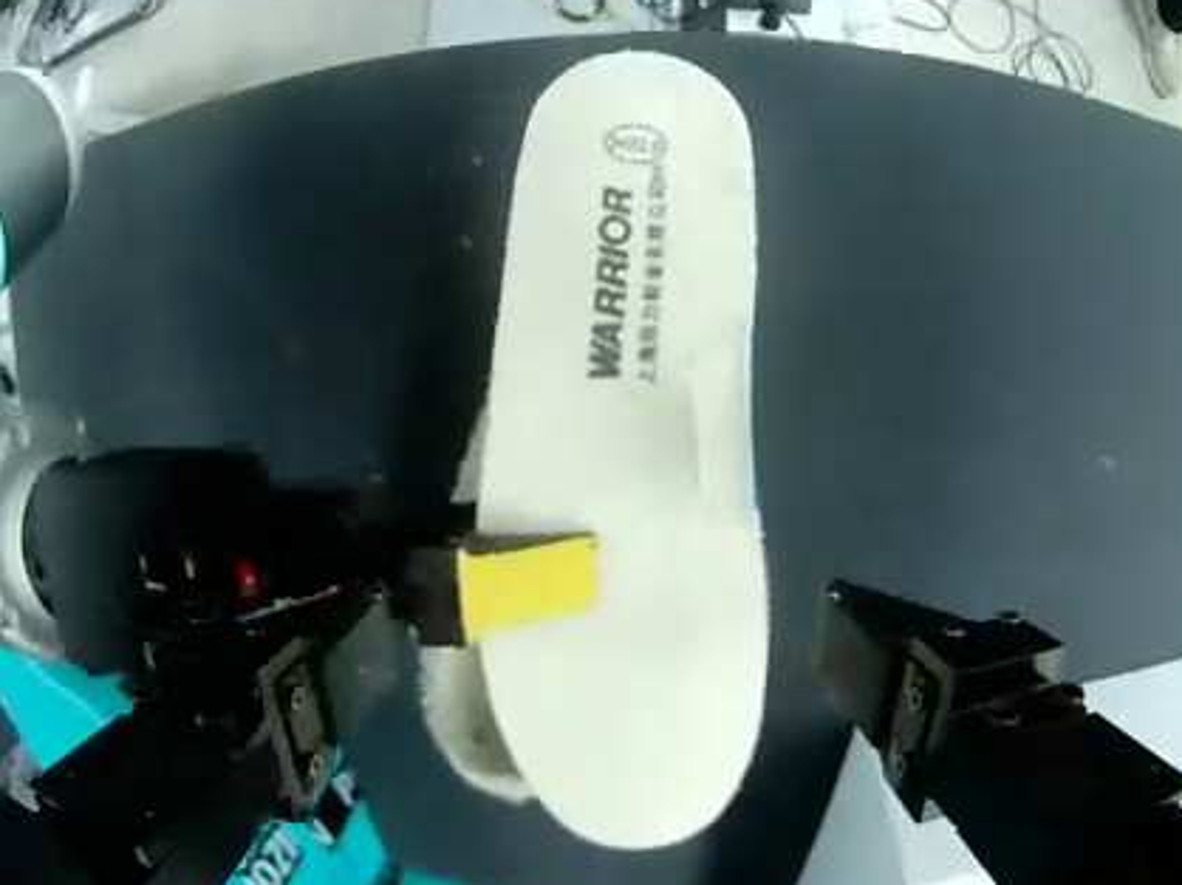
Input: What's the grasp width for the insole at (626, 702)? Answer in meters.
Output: 0.071
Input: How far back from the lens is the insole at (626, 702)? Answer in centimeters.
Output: 16.0
